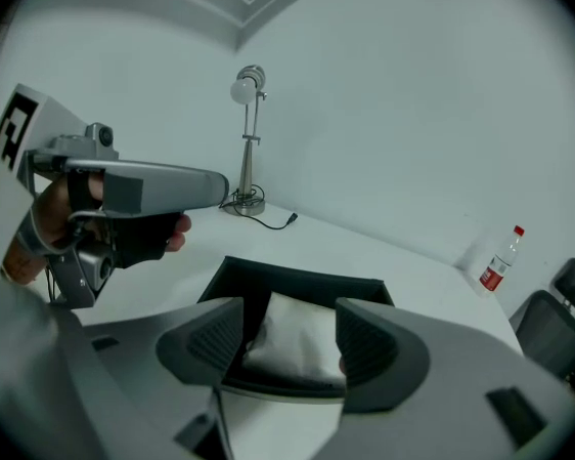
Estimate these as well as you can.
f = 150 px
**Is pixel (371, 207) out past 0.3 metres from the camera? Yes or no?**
yes

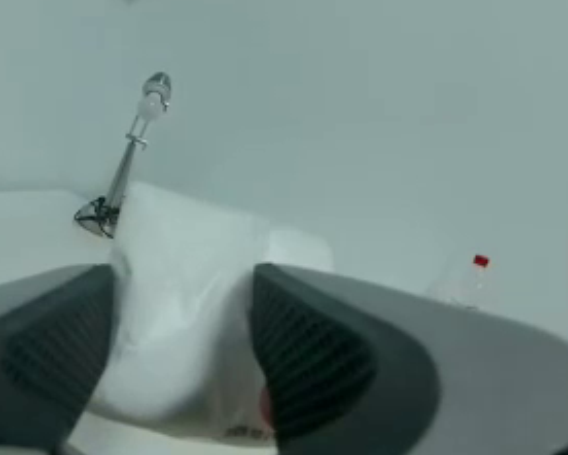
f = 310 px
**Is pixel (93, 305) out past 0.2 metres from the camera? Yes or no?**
no

